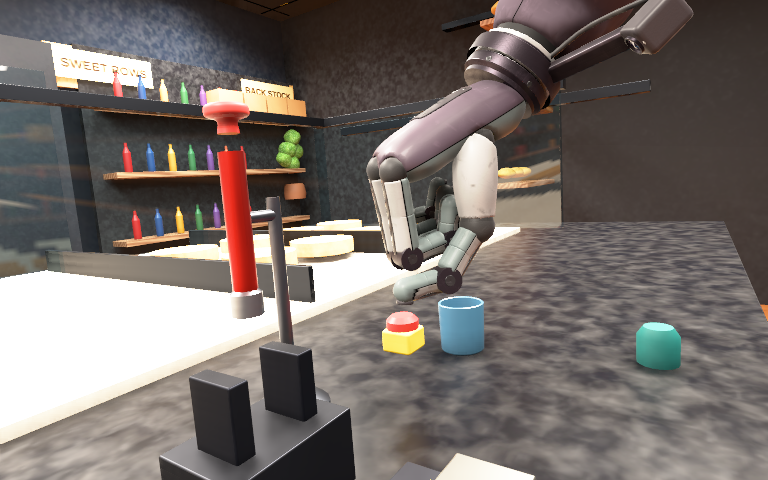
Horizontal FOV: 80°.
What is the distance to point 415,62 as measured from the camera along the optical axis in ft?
17.255

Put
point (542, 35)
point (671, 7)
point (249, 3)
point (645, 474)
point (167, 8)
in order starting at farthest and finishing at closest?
point (249, 3) > point (167, 8) > point (645, 474) > point (542, 35) > point (671, 7)

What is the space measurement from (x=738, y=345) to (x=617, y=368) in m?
0.205

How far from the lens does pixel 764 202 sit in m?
3.723

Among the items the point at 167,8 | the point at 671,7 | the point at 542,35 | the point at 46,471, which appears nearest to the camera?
the point at 671,7

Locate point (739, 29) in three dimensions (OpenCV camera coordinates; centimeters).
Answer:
(281.6, -166.7, 365.6)

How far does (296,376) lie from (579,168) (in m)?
4.584

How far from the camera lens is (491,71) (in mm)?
290

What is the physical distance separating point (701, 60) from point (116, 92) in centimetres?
503.0

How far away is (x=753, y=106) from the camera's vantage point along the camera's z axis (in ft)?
12.060

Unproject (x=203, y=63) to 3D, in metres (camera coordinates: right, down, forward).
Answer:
(-2.082, -2.036, 5.324)

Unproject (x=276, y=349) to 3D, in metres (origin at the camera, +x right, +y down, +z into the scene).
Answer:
(-0.094, 0.096, 0.404)

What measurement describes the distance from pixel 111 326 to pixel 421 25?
16.544 ft

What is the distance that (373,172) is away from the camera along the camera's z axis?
11.57 inches

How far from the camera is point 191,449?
0.365 meters

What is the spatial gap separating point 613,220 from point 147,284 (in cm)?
416.2

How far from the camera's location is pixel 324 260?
1.549 metres

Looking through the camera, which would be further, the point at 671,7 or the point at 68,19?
the point at 68,19

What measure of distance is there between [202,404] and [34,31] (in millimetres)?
4993

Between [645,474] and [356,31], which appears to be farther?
[356,31]

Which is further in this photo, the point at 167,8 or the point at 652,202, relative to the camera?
the point at 167,8

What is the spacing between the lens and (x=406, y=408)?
1.801 ft

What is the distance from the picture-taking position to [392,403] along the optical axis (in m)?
0.564
